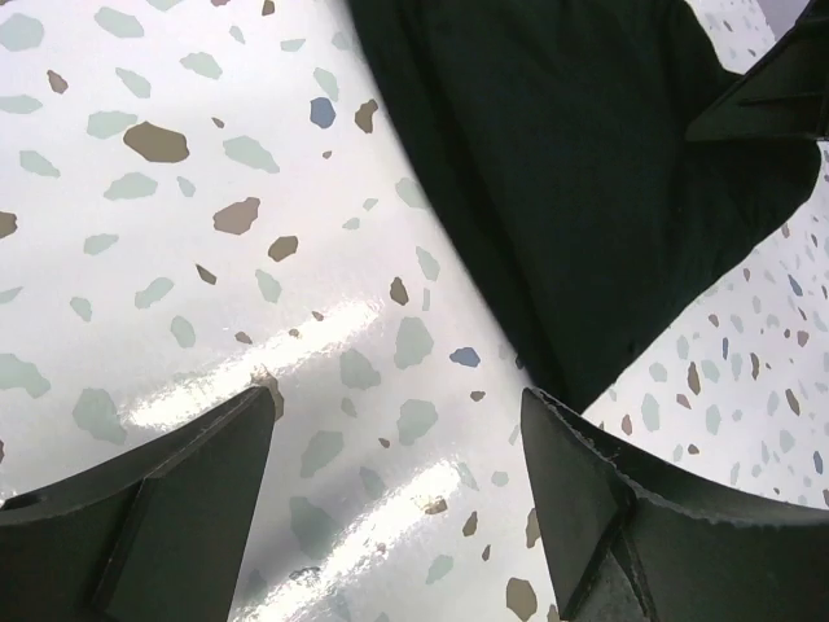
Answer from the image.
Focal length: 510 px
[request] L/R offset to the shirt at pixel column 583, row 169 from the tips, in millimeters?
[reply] Right 99 millimeters
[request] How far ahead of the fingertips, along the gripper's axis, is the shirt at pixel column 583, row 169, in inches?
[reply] 6.6 inches
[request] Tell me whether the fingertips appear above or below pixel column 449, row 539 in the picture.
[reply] Above
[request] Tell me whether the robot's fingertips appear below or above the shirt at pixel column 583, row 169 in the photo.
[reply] Below
